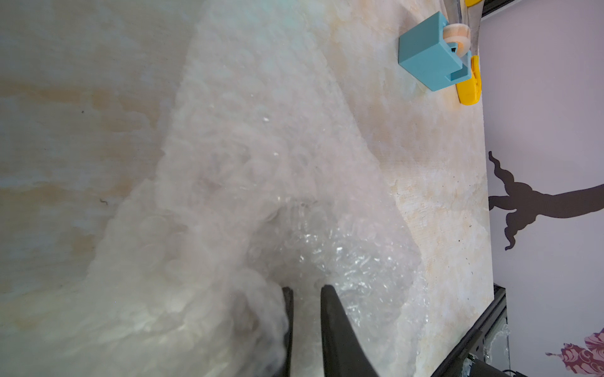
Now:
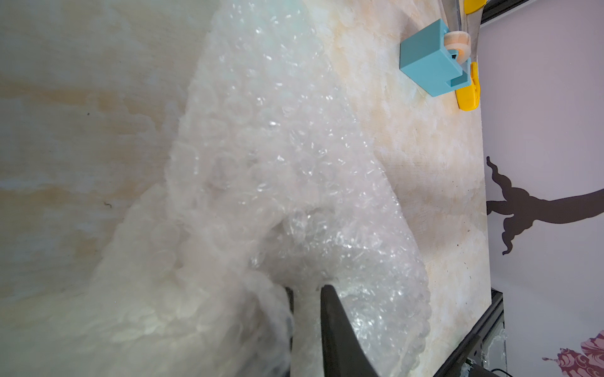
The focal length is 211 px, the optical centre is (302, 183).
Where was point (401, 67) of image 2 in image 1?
[400, 61]
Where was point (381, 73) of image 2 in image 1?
[379, 67]
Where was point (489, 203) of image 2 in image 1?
[491, 198]
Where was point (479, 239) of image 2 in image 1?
[481, 234]
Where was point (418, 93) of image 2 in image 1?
[417, 88]
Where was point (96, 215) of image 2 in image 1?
[92, 212]
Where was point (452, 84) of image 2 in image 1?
[452, 78]
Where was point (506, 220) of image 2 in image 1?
[508, 215]
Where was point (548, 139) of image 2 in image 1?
[551, 132]
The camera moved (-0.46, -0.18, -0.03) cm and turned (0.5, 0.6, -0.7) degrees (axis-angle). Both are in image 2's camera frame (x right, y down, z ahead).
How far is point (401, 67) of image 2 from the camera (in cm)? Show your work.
Same point in image 1: (400, 61)
Lens distortion: small, but non-square pixels can throw off triangulation
Estimated depth ~ 31.3 cm
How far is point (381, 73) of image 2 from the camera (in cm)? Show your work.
Same point in image 1: (379, 67)
Lens distortion: small, but non-square pixels can throw off triangulation
Estimated depth ~ 28.9 cm
